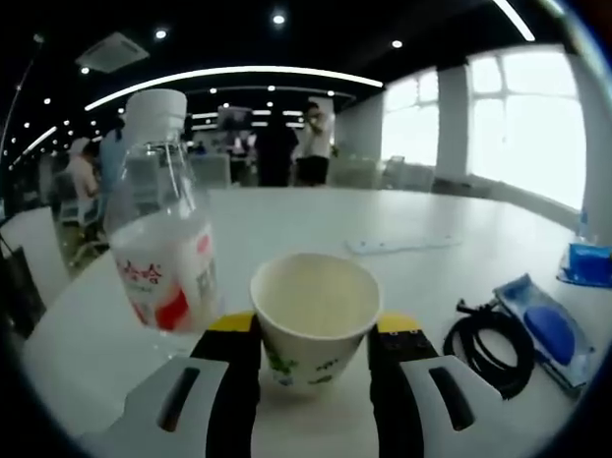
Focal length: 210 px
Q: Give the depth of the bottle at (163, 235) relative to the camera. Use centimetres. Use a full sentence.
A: The bottle at (163, 235) appears at a camera distance of 7.2 centimetres.
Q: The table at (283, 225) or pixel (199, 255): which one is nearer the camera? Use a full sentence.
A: Depth-wise, of the table at (283, 225) and pixel (199, 255), the nearer is pixel (199, 255).
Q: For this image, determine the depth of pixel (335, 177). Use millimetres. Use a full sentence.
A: Pixel (335, 177) appears at a camera distance of 1849 millimetres.
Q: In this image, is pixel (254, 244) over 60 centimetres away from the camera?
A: no
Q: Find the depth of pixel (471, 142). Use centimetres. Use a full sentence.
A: The camera is separated from pixel (471, 142) by 188.2 centimetres.
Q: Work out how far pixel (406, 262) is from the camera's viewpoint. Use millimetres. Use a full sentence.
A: Measured from the camera, pixel (406, 262) is 288 millimetres away.
